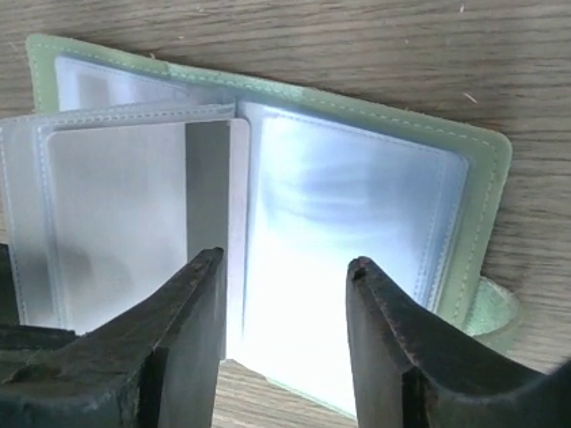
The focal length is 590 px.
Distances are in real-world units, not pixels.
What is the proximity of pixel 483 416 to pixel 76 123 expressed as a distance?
0.114m

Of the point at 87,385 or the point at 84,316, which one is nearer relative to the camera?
the point at 87,385

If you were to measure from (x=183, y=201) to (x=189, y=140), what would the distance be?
0.059ft

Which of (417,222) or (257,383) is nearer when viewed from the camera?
(417,222)

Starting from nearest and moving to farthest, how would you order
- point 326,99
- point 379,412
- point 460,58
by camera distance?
1. point 379,412
2. point 460,58
3. point 326,99

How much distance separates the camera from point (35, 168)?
0.129 meters

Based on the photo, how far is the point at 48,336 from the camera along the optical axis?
137mm

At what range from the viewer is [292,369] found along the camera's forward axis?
0.209 m

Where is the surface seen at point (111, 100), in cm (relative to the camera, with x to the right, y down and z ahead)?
(-5.5, -3.6, 18.5)

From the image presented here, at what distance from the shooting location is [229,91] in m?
0.176

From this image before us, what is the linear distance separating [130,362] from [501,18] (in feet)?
0.367

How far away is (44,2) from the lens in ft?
0.649

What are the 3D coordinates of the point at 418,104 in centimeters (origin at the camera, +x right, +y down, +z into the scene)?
(3.5, -2.9, 15.2)

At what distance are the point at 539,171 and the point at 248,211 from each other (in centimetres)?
8.9

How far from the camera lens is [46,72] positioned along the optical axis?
196 mm

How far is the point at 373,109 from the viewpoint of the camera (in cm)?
15.8

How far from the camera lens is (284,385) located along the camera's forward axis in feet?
0.703

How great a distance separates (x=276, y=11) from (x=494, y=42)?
0.194ft

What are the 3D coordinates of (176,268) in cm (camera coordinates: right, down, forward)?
(-3.3, 1.7, 17.8)

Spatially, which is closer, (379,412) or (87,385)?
(87,385)

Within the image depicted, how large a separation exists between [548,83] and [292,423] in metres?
0.150

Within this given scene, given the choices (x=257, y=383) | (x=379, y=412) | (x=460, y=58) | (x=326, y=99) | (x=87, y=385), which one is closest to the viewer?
(x=87, y=385)

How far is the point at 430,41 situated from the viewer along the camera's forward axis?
0.475 ft
